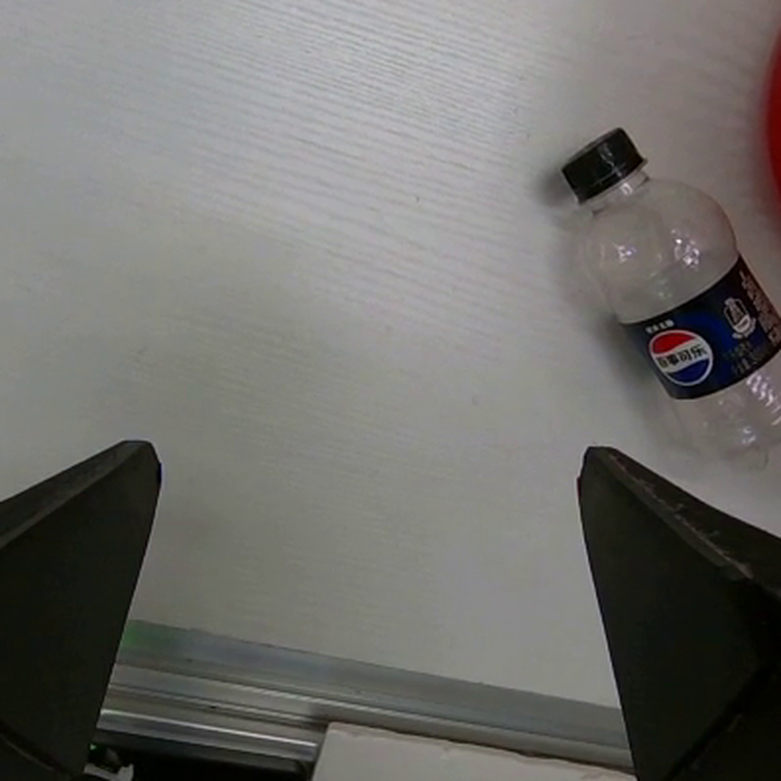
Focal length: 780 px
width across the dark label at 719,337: 5.2 cm.
